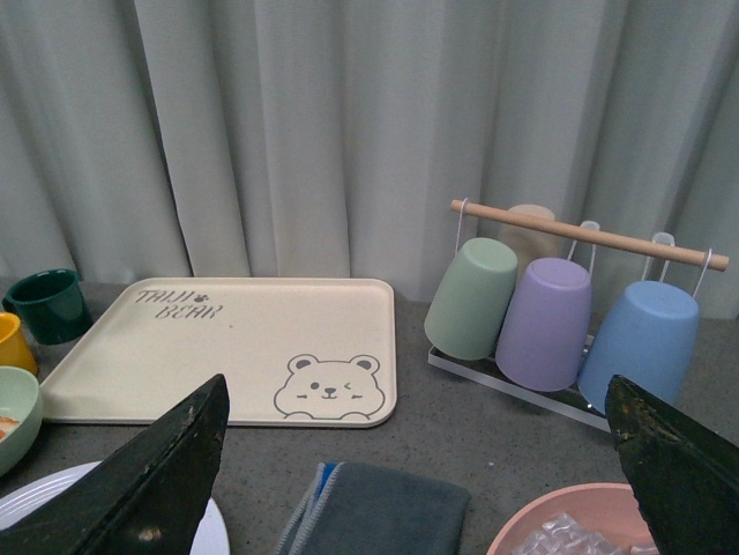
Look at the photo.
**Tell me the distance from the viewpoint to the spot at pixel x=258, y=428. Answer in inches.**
About 17.6 inches.

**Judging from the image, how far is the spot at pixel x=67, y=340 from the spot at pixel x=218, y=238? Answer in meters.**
That's roughly 0.225 meters.

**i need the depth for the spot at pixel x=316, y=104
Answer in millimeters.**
Depth: 521 millimeters.

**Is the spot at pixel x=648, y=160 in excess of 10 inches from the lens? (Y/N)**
Y.

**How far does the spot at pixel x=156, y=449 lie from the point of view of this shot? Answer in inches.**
2.9 inches or so.

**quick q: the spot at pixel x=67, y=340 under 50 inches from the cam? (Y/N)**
Y.

